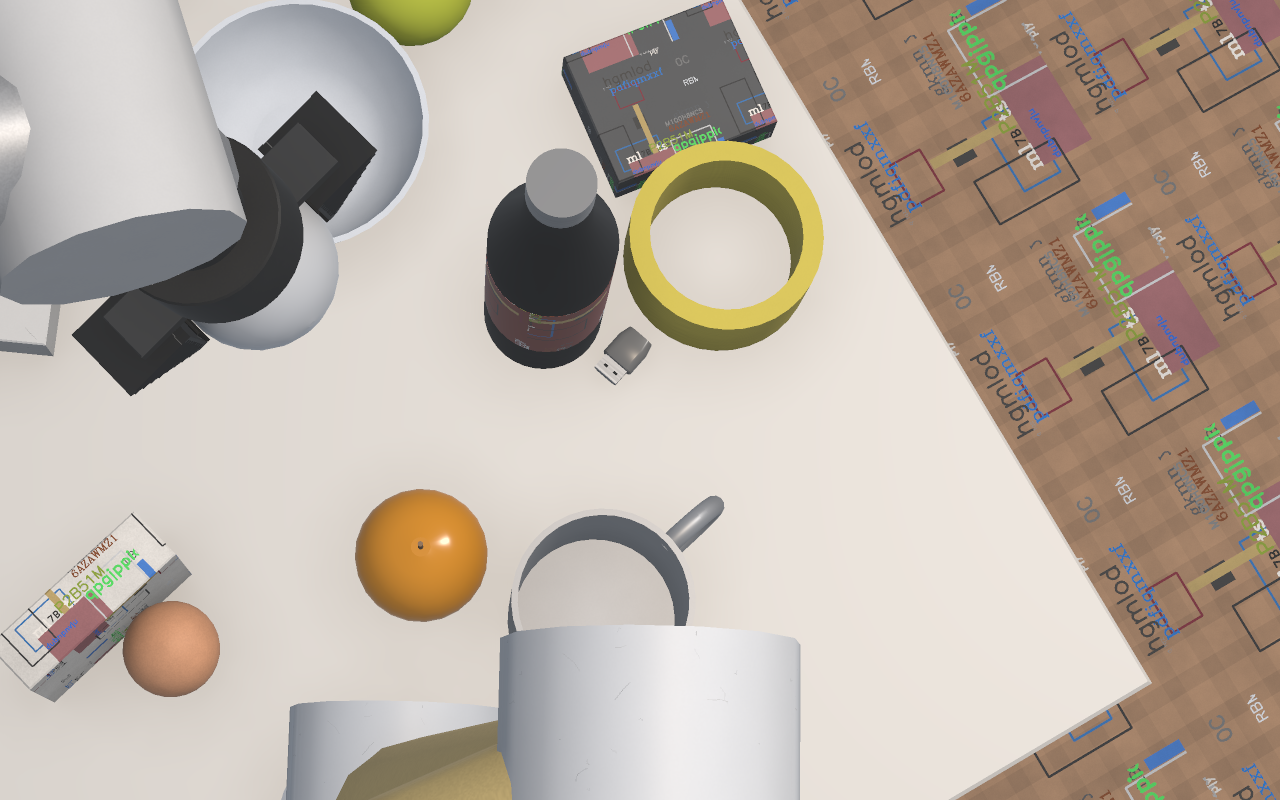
the plug at pixel (623, 355) z distance from camera - 1.3 m
camera depth of the point at (339, 650) - 1.2 m
range to the box at pixel (90, 608) - 1.2 m
